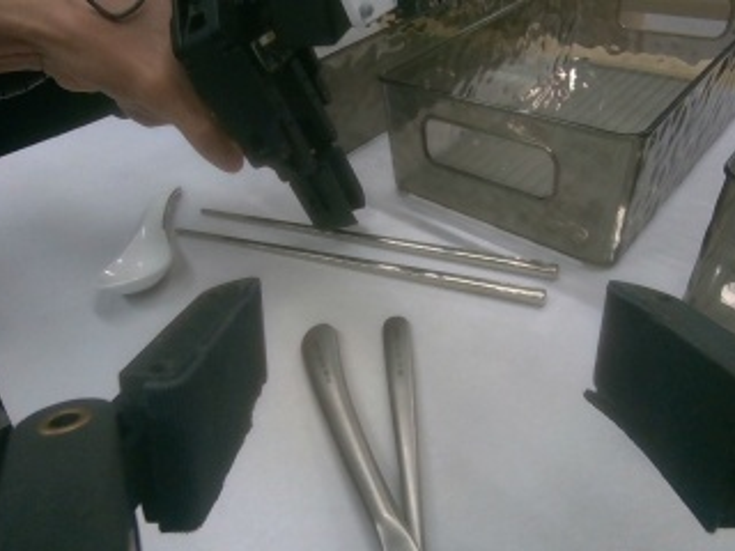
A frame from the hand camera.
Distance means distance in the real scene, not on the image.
Report the point-to-point distance between point x=331, y=460 and point x=281, y=278.
=> 12 centimeters
I need to know which is nearer the camera, point x=664, y=278 or point x=726, y=99.
=> Point x=664, y=278
Could you estimate how far point x=281, y=278 is from the camera?
=> 29 centimeters
depth from camera for point x=331, y=460
=> 20 centimeters
Tell me the distance from the viewpoint to point x=329, y=363.
=> 23 centimeters
